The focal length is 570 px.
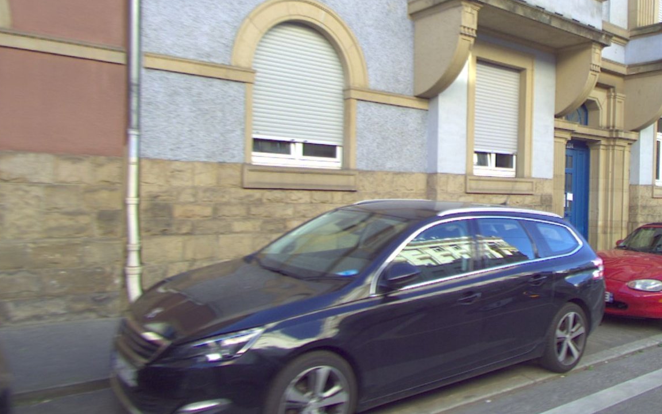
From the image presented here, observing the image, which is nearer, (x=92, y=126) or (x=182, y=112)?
(x=92, y=126)

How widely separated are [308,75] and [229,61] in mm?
1222

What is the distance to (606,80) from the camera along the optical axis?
11906mm

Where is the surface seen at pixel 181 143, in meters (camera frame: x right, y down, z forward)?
(-1.74, -0.73, 7.04)

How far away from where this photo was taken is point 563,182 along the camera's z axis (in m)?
13.0

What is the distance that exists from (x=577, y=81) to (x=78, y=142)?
8.20 metres

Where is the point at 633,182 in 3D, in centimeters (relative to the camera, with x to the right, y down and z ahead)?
(700, -55, 1242)

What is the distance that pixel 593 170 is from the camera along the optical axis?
40.2ft

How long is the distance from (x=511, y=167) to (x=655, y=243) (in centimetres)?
277

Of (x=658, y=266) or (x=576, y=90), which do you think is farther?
(x=576, y=90)

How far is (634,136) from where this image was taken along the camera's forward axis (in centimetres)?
1227

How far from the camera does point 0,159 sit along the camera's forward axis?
607cm

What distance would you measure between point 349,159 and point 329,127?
52cm

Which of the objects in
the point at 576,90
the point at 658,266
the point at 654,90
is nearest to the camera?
the point at 658,266

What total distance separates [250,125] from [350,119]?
1560 millimetres

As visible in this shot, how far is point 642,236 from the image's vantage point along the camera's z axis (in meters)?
7.79

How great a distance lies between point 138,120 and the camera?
22.3 feet

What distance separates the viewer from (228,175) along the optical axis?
7.32 m

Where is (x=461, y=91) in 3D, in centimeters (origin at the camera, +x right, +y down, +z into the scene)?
(214, -181, 910)

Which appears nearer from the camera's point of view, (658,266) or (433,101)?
(658,266)

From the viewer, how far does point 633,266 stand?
6.59 meters

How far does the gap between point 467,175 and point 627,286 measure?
339 cm

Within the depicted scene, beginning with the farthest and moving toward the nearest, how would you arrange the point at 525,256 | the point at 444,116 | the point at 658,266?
the point at 444,116 → the point at 658,266 → the point at 525,256
